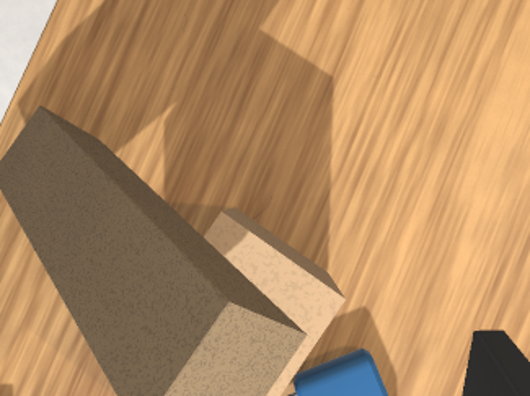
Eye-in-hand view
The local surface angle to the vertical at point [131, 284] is 48°.
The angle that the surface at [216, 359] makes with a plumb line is 42°.
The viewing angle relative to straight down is 1°.
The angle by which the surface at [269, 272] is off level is 0°.
